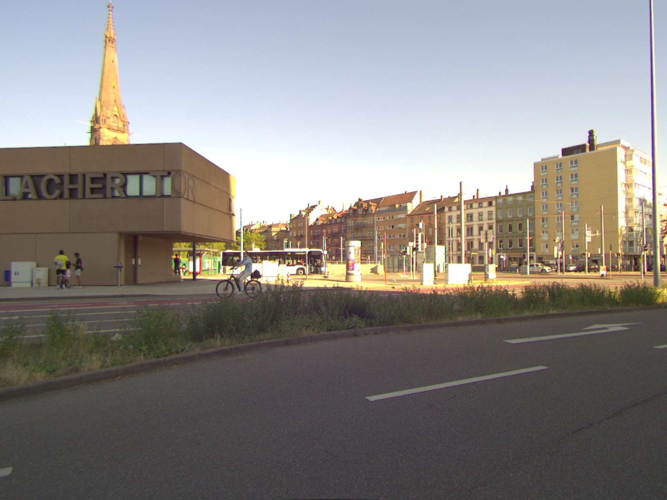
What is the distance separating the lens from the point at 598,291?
525 inches

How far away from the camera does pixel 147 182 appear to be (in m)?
22.7

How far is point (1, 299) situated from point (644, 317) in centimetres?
2014

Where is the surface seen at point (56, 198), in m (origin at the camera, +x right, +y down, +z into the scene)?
(-15.35, -2.73, 22.74)

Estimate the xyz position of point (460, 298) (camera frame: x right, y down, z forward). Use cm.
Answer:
(344, 126, 1108)

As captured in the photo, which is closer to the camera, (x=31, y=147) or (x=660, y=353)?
(x=660, y=353)

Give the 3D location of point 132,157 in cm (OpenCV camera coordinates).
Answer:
(-1098, -485, 2244)

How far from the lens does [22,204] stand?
2295 centimetres

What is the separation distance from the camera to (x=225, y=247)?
47223 mm

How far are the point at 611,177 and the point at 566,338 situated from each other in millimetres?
87245

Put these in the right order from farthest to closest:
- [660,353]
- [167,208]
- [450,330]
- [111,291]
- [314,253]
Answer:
[314,253]
[167,208]
[111,291]
[450,330]
[660,353]

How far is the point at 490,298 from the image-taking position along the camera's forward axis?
425 inches

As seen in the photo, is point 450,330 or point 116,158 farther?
point 116,158

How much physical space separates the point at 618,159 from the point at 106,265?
88198mm

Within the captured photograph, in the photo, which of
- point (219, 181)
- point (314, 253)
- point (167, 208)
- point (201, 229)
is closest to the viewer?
point (167, 208)

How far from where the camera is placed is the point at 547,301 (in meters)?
12.4

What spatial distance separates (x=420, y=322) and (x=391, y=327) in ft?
2.56

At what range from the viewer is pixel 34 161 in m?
23.1

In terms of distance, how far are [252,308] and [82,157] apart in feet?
66.6

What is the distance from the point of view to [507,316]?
9865 millimetres

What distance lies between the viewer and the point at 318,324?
26.6 feet

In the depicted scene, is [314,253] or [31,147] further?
[314,253]

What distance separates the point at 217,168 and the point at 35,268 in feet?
38.6
